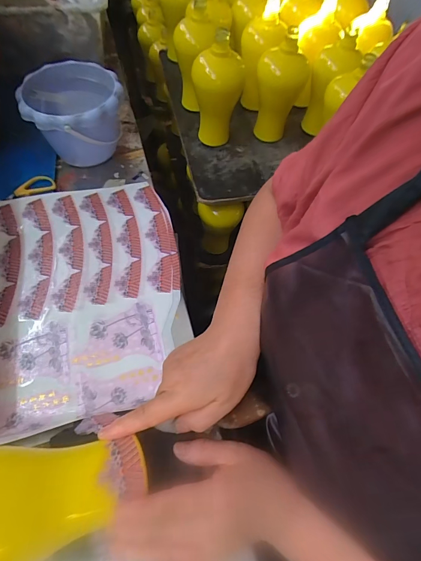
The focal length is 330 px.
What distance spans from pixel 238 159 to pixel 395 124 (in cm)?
54.1

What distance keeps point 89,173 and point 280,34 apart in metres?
0.517

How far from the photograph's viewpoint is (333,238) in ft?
0.861

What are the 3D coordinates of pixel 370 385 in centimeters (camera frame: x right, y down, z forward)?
(11.1, 7.3, 23.2)

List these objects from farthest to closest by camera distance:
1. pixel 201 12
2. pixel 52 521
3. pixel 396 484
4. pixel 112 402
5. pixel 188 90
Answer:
pixel 188 90 > pixel 201 12 > pixel 112 402 > pixel 52 521 > pixel 396 484

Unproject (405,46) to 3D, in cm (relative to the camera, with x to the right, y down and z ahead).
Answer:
(13.1, -15.8, 22.5)

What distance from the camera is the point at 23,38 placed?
0.645 m

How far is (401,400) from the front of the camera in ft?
0.700

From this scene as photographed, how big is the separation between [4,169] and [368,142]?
564mm

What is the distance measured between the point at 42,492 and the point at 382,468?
0.241 meters

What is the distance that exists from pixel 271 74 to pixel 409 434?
65.8cm

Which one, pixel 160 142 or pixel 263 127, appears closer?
pixel 263 127

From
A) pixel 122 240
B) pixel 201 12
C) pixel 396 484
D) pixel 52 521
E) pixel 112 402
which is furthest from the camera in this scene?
pixel 201 12

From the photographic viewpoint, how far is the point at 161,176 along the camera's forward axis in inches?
45.46

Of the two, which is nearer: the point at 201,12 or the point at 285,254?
the point at 285,254

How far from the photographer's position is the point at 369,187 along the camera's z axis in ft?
0.789

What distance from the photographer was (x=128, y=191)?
56.9cm

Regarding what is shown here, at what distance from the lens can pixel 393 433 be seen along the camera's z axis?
8.54 inches

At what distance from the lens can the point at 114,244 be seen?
0.516m

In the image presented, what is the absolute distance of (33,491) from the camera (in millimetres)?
244

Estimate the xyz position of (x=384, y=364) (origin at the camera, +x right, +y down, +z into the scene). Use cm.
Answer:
(11.6, 5.6, 22.4)

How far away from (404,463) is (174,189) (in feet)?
3.519

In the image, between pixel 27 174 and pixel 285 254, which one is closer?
pixel 285 254
